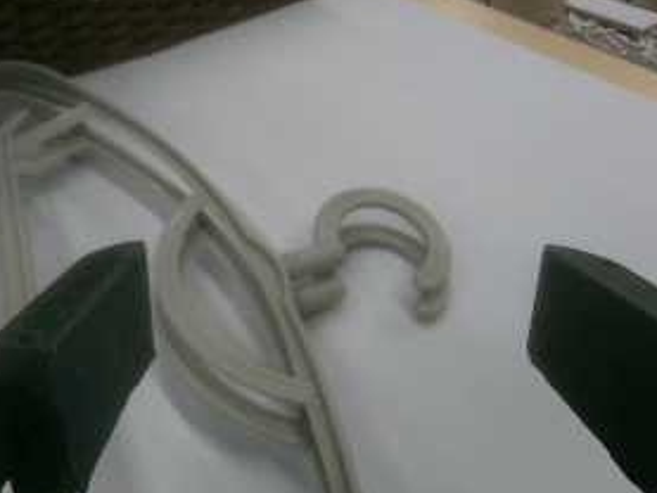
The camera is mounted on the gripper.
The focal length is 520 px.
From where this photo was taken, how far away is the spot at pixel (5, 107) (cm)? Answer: 30.1 centimetres
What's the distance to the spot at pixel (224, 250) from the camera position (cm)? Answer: 24.3 centimetres
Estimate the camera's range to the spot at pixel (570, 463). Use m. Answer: 0.200 metres
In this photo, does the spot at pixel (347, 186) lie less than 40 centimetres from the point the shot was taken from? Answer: Yes
